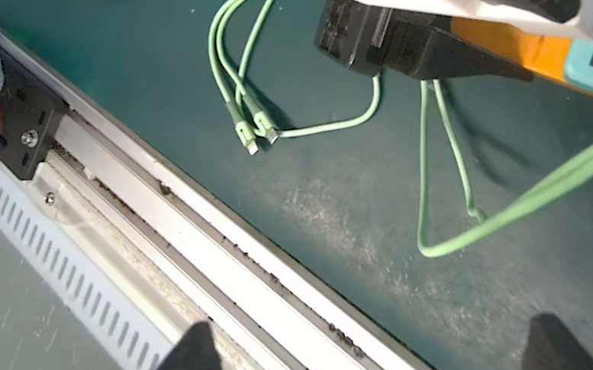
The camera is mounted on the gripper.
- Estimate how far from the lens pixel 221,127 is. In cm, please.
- Around 36.0 centimeters.
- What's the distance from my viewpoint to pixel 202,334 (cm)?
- Approximately 10.1 centimeters.
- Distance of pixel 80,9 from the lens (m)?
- 0.433 meters, roughly.
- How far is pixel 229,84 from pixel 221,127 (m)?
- About 0.028 meters apart.
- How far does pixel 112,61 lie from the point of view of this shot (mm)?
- Approximately 415 millimeters.
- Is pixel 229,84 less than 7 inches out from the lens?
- No.
